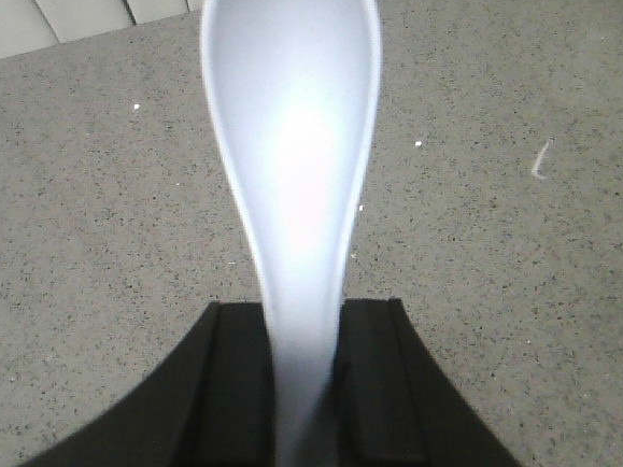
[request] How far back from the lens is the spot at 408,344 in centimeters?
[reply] 9.6
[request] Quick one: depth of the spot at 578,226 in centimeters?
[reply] 41.7
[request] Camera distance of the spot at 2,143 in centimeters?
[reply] 49.6
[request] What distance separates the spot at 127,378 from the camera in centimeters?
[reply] 37.7
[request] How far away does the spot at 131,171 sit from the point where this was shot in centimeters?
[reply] 47.0
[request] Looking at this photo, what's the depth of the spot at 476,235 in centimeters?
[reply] 41.9
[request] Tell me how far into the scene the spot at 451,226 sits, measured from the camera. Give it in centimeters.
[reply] 42.4
